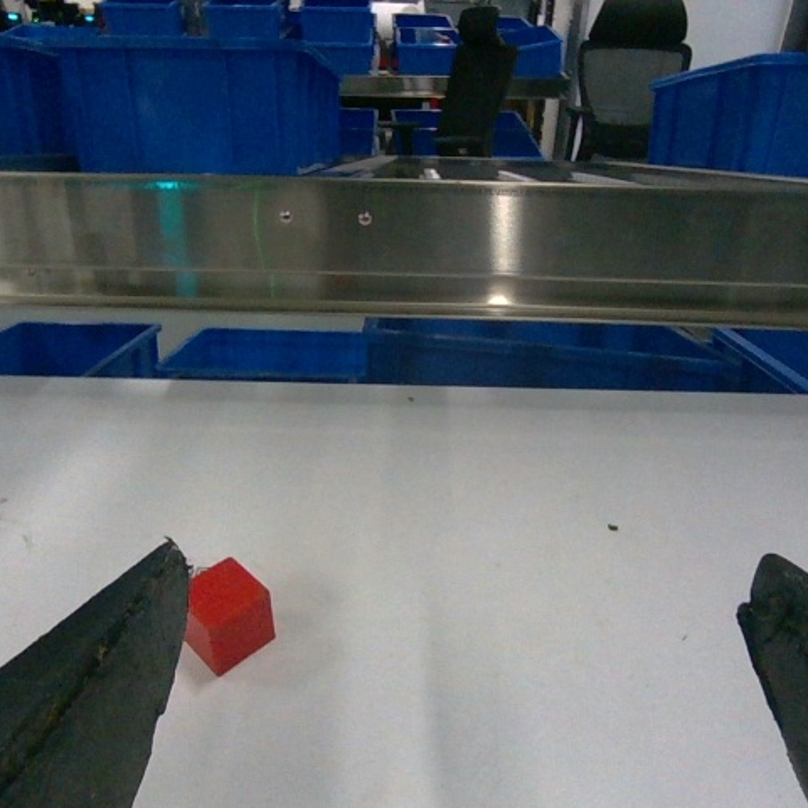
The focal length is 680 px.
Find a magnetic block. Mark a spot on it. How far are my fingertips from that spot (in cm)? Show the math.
Where the fingertips would meet: at (468, 570), depth ≈ 10.1 cm
Magnetic block: at (229, 613), depth ≈ 31.9 cm
Ahead = object depth - fingertip depth = 31.9 - 10.1 = 21.8 cm
Right of the fingertips ≈ -9.4 cm
Down from the fingertips ≈ 7.0 cm
Straight-line distance = sqrt(ahead^2 + right^2 + down^2) = sqrt(21.8^2 + (-9.4)^2 + 7.0^2) = 24.8 cm
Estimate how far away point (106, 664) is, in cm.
7.6
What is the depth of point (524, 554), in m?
0.410
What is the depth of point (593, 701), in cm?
32.1
